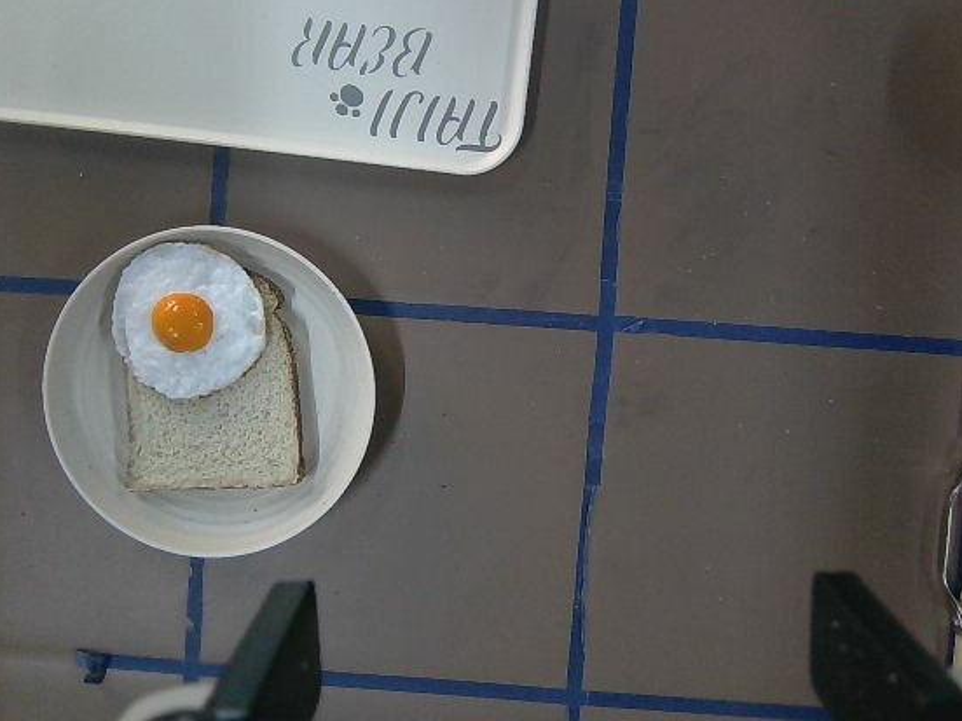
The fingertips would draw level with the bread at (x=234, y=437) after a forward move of 0.324 m.
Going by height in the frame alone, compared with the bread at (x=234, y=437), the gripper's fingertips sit lower.
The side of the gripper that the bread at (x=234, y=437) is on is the left.
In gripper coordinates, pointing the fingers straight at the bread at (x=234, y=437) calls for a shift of 0.172 m left and 0.060 m down.
